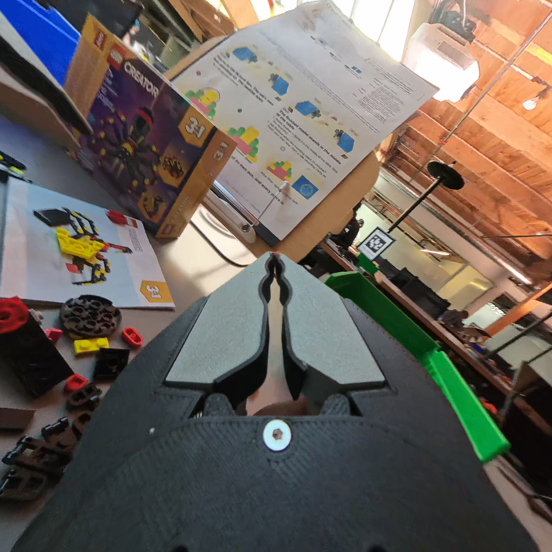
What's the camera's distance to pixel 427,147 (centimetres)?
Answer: 496.4 centimetres or so.
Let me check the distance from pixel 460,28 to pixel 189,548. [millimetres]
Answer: Approximately 3642 millimetres.
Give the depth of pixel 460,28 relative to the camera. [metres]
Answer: Roughly 2.179 metres from the viewpoint.
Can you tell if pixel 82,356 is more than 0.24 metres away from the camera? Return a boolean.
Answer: false
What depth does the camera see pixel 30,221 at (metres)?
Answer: Pixel 30,221 sits about 0.173 metres away.
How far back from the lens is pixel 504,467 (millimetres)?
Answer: Approximately 389 millimetres.
